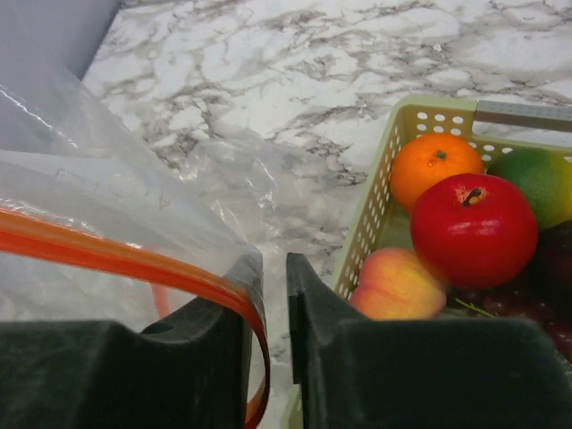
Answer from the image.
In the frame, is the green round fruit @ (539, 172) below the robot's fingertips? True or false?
false

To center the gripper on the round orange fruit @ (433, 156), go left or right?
right

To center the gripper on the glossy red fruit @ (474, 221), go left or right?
right

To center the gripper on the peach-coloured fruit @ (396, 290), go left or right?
right

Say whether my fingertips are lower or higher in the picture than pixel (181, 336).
higher

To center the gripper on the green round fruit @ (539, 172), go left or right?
right

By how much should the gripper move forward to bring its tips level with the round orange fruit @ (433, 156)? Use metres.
0.133

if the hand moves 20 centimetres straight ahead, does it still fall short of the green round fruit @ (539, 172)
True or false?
false

